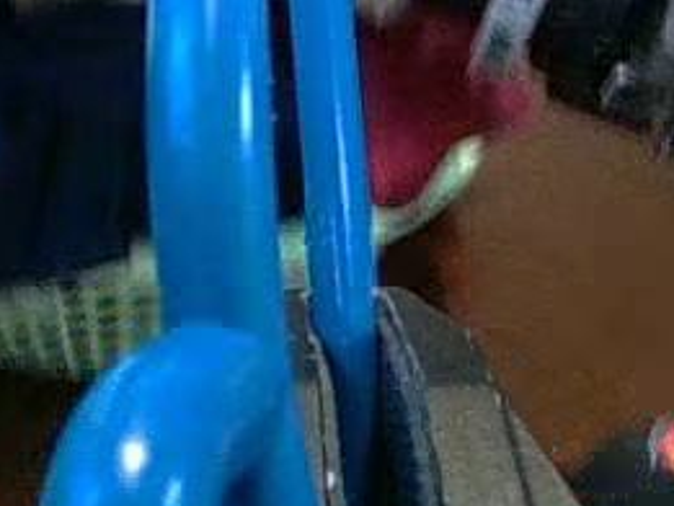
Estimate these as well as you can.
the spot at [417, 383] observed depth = 3.4 in
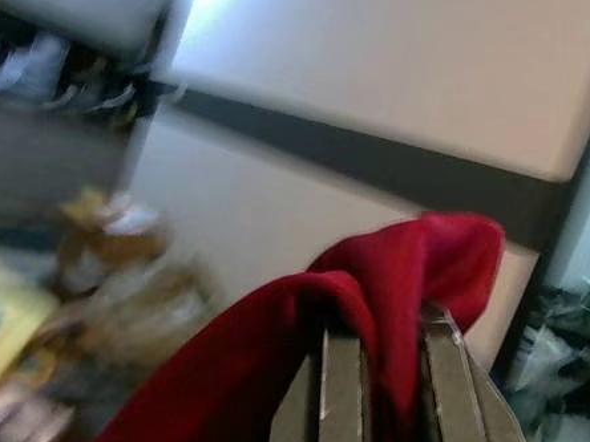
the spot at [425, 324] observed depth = 3.2 in
